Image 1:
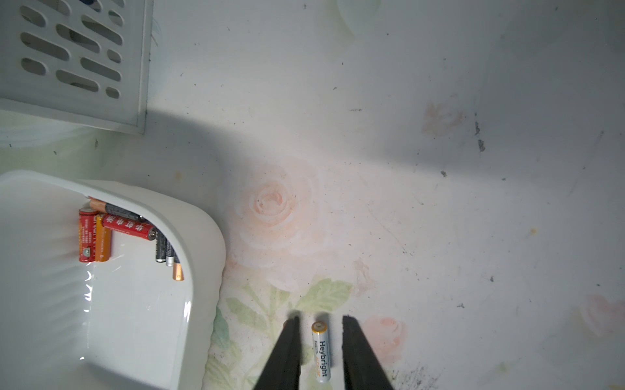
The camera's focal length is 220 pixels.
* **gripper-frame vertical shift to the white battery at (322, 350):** Down 10.9 centimeters.
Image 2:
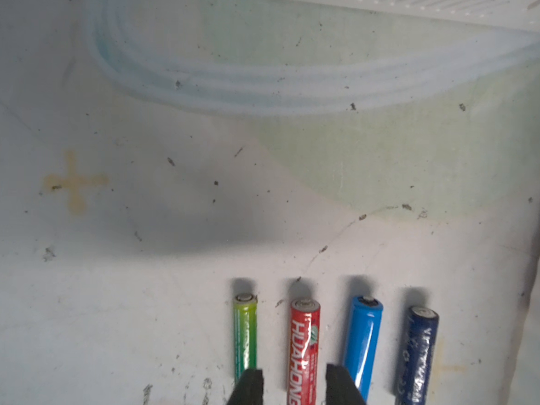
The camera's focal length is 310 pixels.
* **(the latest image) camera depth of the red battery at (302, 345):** 13.3 centimeters.
